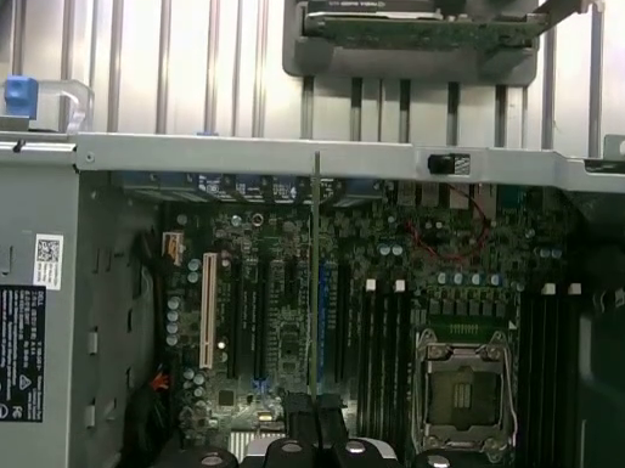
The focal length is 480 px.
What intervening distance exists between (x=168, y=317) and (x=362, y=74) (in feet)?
0.811

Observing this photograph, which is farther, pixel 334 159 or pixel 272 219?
pixel 272 219

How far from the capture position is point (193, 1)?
384 millimetres

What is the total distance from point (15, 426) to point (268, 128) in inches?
10.50

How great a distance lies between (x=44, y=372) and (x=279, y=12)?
0.315m

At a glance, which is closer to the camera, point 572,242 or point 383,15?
point 383,15

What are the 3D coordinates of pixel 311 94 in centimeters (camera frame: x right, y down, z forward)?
(-0.1, -11.4, 39.1)

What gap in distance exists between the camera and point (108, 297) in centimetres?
26.6

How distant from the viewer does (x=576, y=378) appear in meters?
0.381

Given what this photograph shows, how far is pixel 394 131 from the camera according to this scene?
0.395m

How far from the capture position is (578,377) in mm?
381

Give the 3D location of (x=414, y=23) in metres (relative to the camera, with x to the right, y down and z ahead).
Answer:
(0.067, -0.139, 0.318)

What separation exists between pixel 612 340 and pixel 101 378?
1.127ft

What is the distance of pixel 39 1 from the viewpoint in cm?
37.6

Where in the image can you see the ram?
(317, 274)

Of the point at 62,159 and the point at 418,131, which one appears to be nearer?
the point at 62,159

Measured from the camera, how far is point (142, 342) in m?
0.335

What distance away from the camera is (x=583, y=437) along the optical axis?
37.6 cm
